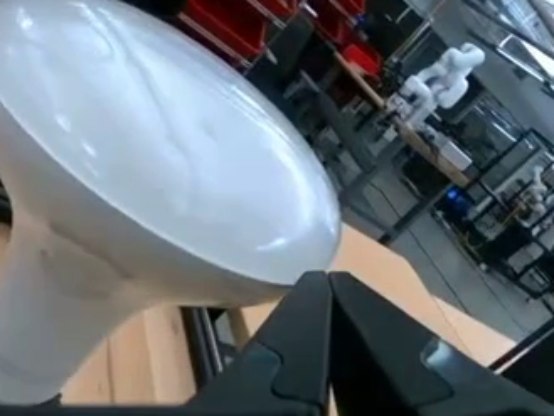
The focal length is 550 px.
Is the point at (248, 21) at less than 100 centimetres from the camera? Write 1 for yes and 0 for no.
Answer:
0
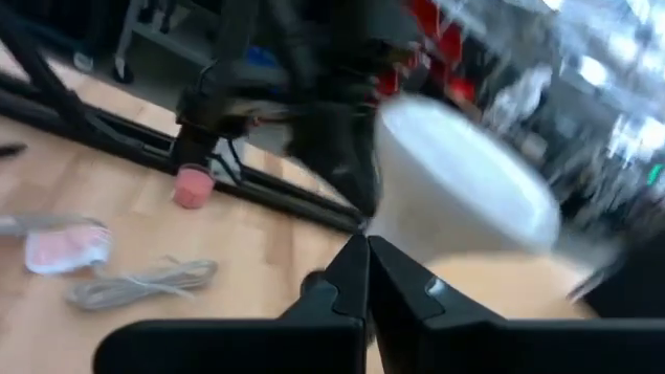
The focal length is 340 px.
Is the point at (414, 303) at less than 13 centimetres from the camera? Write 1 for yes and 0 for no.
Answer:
1
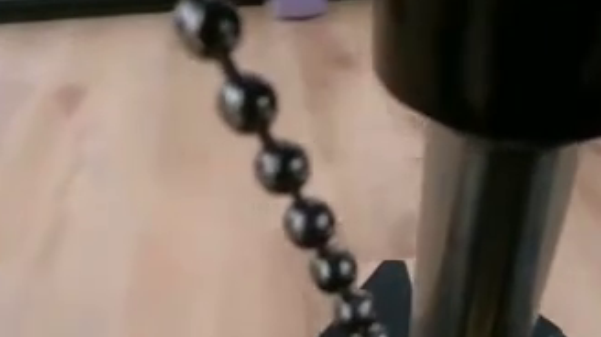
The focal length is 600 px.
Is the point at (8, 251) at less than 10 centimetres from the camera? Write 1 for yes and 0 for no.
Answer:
0
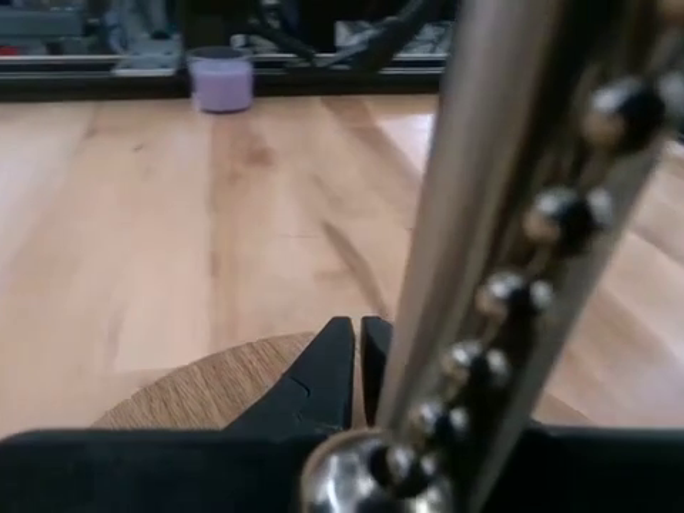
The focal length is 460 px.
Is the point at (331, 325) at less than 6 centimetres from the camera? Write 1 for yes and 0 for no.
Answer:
0
